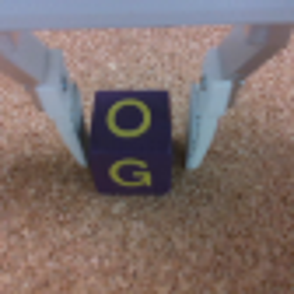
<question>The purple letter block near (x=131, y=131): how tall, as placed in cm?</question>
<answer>3.4 centimeters</answer>
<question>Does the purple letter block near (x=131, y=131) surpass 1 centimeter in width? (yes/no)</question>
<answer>Yes</answer>
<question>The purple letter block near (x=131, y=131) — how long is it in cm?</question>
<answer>4.6 centimeters</answer>
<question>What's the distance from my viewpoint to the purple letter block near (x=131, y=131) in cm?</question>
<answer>15.5 centimeters</answer>
